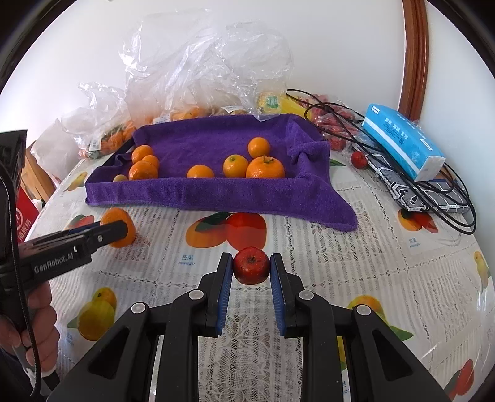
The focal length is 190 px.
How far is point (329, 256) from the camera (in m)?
0.164
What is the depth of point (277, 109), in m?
0.328
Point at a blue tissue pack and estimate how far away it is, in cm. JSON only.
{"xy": [404, 141], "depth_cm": 21.0}
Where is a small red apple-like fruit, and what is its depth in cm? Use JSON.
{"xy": [251, 263], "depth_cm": 10.5}
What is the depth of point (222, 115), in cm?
33.3
